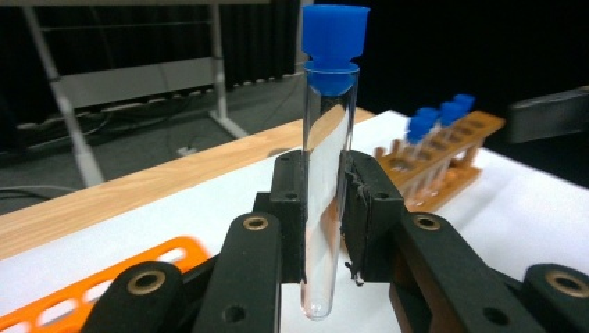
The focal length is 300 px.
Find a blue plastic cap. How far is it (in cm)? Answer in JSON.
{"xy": [334, 22], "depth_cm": 5.5}
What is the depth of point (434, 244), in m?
0.063
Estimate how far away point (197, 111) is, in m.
1.992
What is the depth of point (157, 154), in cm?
153.8
